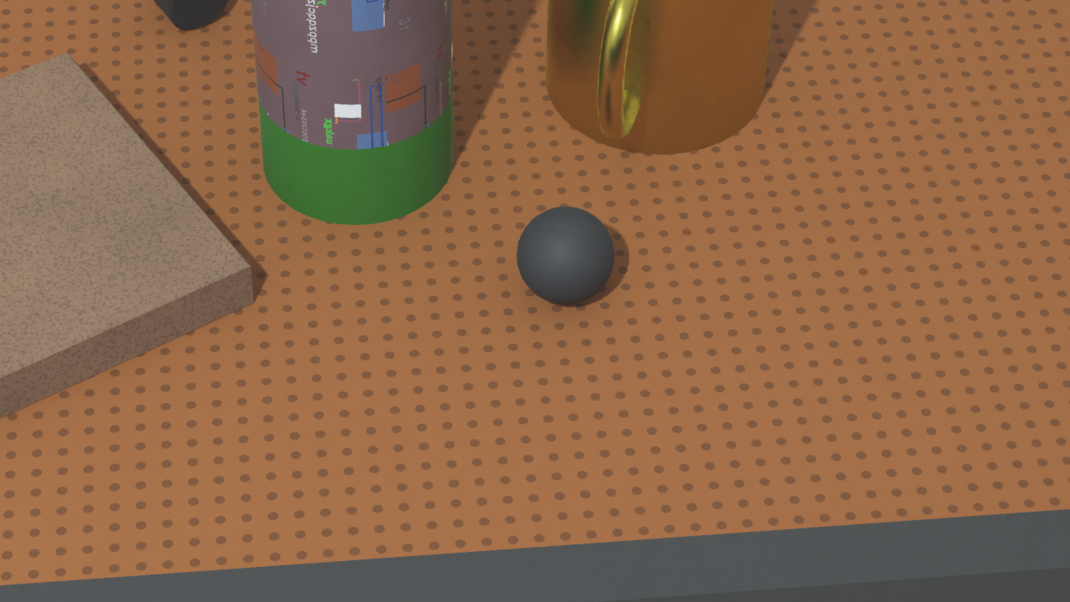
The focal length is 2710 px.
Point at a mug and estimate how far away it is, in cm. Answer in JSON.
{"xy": [657, 69], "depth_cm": 105.7}
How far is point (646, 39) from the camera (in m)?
1.046
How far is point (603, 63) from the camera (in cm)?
101.4
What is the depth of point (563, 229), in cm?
100.5
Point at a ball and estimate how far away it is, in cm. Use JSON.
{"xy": [565, 255], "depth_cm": 100.2}
